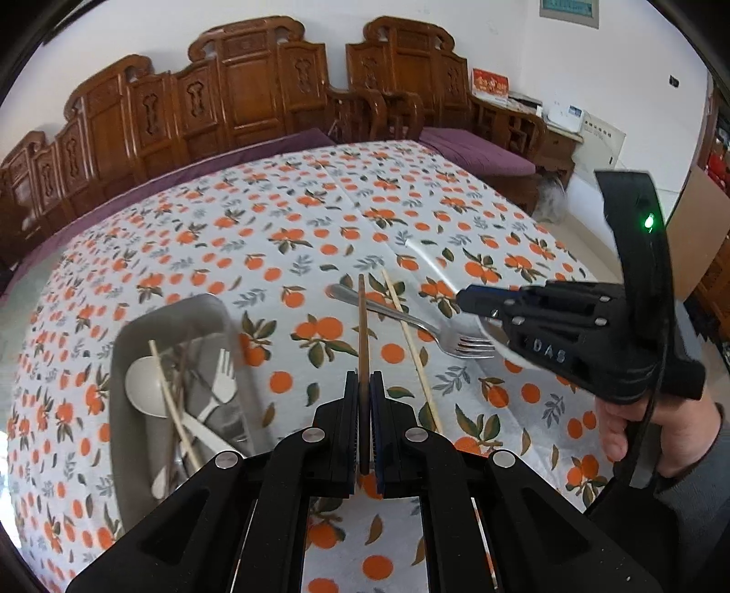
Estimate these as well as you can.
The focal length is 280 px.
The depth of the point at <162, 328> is 21.3 cm.
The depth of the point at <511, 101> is 117.8 cm.
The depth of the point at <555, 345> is 11.3 cm.
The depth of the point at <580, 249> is 126.4 cm.
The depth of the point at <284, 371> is 23.2 cm.
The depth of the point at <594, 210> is 117.6 cm.
